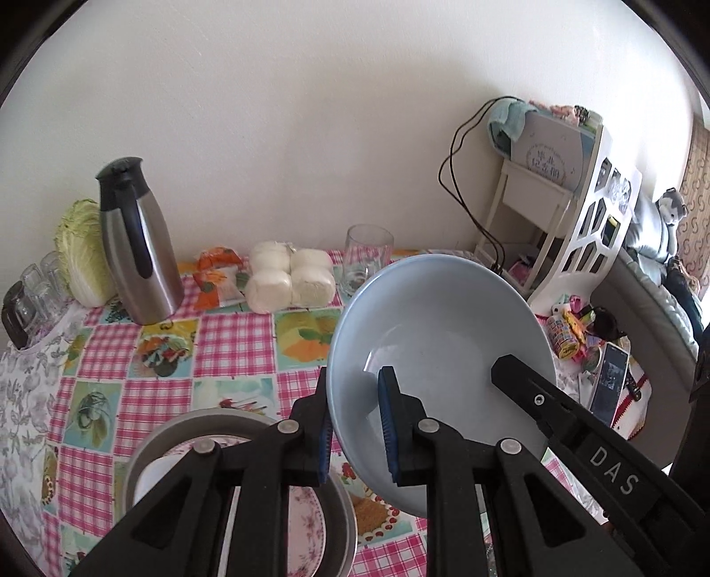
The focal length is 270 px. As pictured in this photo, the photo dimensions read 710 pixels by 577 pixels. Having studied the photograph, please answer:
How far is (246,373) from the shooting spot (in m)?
0.35

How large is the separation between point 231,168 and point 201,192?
3.16 inches

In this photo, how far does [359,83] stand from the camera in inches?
15.70

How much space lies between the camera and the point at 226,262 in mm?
475

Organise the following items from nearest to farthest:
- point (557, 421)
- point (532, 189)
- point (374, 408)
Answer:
point (557, 421) → point (374, 408) → point (532, 189)

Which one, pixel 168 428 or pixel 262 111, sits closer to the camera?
pixel 168 428

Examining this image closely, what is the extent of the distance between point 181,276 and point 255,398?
335mm

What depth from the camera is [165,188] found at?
1.383 feet

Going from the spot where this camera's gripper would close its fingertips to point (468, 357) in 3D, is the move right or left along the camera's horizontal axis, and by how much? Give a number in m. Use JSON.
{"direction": "right", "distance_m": 0.065}

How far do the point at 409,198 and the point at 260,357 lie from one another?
485 mm

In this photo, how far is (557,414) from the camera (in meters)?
0.08

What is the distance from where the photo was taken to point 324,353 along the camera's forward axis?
0.39 metres

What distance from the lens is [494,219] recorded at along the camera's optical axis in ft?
2.23

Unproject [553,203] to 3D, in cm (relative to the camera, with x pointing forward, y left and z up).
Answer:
(45.6, -44.3, 22.8)

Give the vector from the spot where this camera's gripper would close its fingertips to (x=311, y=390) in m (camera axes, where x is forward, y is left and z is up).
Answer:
(0.218, 0.057, -0.079)

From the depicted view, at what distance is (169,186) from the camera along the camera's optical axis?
16.61 inches

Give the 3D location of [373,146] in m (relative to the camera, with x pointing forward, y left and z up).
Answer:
(0.502, -0.042, 0.333)

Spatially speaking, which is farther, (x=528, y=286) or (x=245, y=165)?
(x=528, y=286)

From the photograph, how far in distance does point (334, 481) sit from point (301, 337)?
0.770 ft

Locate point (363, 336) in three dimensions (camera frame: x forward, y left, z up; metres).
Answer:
(0.126, -0.004, -0.015)

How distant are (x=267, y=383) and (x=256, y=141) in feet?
1.42

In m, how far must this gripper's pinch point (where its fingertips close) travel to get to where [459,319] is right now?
0.07

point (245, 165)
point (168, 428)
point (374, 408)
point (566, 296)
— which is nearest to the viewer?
point (374, 408)

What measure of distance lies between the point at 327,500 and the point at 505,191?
74.6cm

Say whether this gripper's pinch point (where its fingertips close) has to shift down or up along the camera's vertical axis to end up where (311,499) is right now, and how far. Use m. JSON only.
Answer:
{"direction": "down", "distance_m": 0.142}

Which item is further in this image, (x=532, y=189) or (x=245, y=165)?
(x=532, y=189)

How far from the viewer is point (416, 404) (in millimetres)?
92
